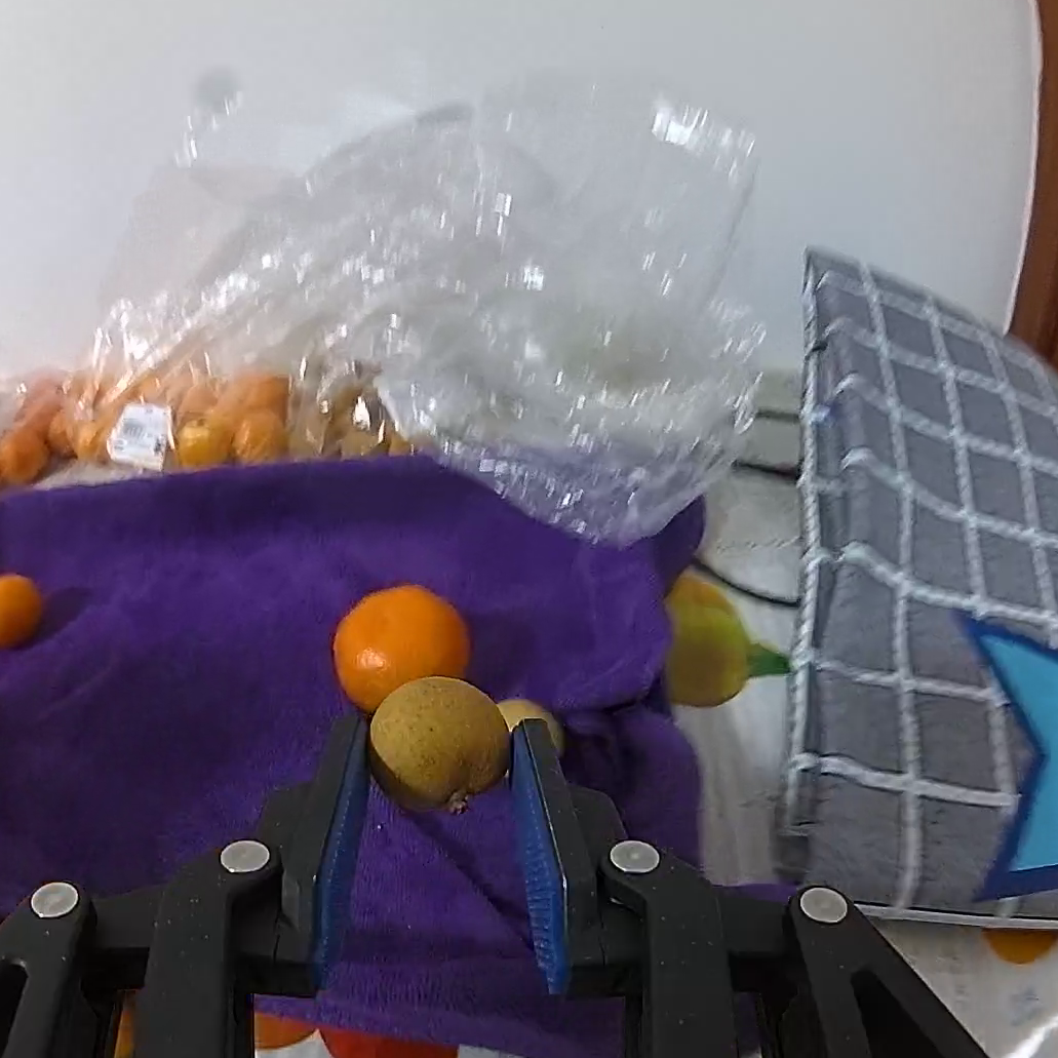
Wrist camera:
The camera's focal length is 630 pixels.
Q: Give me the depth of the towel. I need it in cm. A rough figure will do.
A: approximately 26 cm
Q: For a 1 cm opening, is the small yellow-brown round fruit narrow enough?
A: no
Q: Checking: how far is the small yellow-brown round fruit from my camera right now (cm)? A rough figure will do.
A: approximately 11 cm
